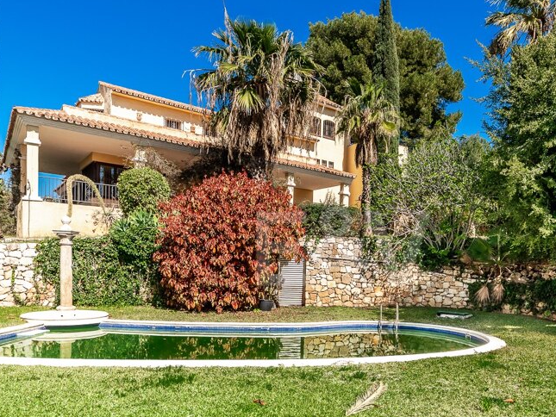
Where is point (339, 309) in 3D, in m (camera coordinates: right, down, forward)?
(2.10, 3.39, 14.16)

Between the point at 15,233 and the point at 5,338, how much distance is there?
1205cm

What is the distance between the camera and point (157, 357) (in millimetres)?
8573

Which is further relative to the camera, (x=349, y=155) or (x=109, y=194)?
(x=349, y=155)

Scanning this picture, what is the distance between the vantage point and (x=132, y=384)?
6103 mm

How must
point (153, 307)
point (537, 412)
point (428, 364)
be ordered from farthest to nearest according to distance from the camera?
point (153, 307) > point (428, 364) > point (537, 412)

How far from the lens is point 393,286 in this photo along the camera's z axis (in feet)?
49.2

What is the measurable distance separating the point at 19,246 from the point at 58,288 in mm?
1668

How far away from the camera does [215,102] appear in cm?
1504

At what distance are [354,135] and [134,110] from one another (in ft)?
39.0

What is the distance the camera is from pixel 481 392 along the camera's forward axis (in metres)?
5.17

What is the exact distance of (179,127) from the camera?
25063mm

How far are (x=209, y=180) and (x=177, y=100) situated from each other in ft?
39.8

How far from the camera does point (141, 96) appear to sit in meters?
23.6

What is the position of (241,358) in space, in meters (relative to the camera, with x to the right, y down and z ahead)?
(-0.63, 2.86, 8.28)

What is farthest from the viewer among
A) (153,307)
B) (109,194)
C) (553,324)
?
(109,194)

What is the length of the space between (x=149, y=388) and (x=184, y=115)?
66.5 ft

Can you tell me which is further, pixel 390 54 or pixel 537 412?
pixel 390 54

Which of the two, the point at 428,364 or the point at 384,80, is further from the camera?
the point at 384,80

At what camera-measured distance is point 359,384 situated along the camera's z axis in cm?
573

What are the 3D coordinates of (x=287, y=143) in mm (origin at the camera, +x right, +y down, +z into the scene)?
(467, -2273, 15849)

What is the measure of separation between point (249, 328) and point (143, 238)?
16.9ft

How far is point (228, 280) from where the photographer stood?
13.0 metres
